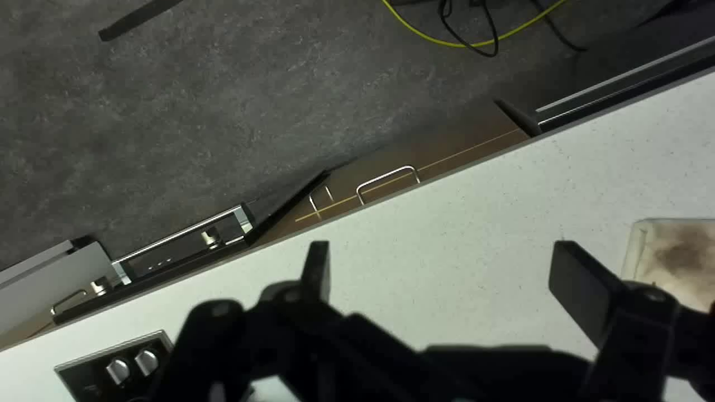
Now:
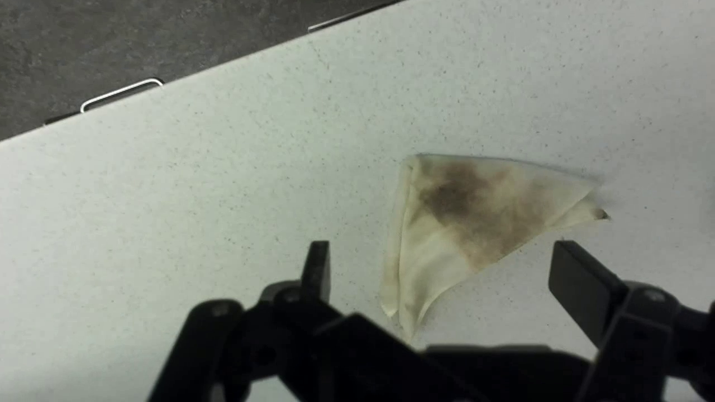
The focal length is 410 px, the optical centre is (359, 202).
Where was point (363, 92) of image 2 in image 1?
[597, 174]
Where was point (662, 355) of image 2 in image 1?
on the gripper
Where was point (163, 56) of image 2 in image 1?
[348, 122]
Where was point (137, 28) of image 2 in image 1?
[329, 103]
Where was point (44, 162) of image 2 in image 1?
[356, 234]
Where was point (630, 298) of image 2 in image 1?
on the gripper
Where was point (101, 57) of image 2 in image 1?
[302, 129]
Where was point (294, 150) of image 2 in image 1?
[537, 219]
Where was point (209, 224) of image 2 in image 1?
[465, 275]
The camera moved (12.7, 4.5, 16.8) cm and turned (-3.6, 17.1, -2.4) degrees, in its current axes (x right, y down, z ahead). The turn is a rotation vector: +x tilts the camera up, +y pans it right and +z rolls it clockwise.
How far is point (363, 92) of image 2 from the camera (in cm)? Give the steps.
Same point in image 1: (597, 174)
Lens distortion: small
Corrected for the turn = (597, 174) rotated by (3.6, -17.1, 2.4) degrees = (456, 159)
Parallax in x = 456 - 363 = 93 px
Pixels from centre = 456 - 359 = 97 px
Depth = (focal length * move right - pixels from centre * move ahead) / parallax = (410 * 12.7 - 97 * 16.8) / 93 = (5207 - 1629.6) / 93 = 3577.4 / 93 = 38.5 cm
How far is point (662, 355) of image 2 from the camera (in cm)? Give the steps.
Same point in image 1: it moves with the camera, so can't triangulate
Depth: about 8.5 cm
